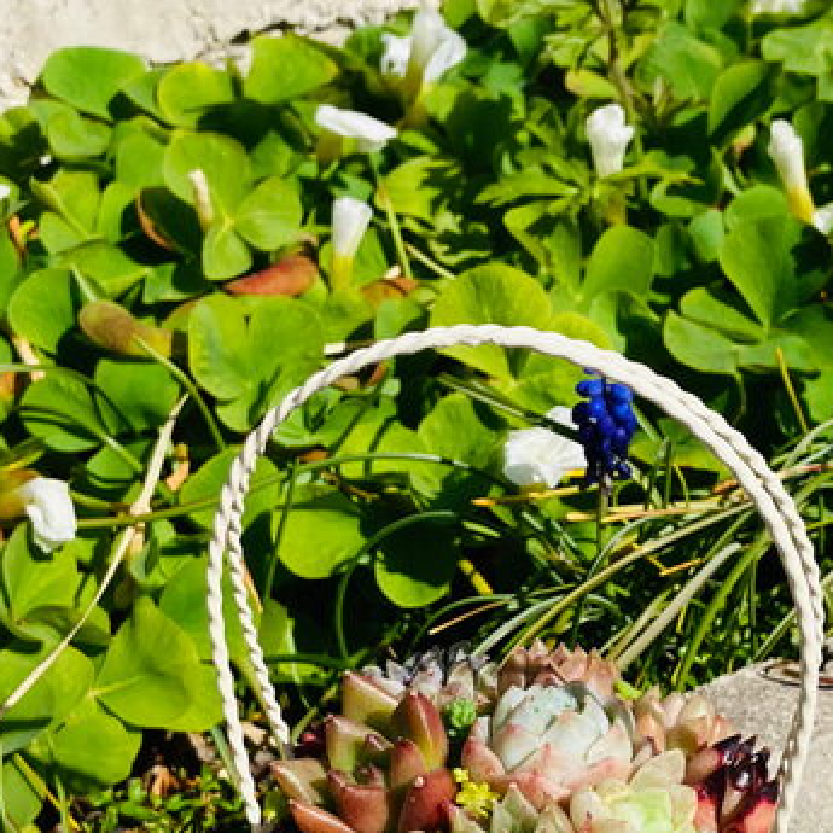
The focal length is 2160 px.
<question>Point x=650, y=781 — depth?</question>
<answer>~64.7 centimeters</answer>
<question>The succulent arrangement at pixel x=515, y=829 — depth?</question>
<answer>~63.3 centimeters</answer>
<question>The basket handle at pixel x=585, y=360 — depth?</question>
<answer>~59.5 centimeters</answer>
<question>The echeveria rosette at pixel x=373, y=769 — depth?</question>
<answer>~65.6 centimeters</answer>
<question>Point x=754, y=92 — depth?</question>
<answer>~100.7 centimeters</answer>
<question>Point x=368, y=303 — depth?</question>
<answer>~92.7 centimeters</answer>
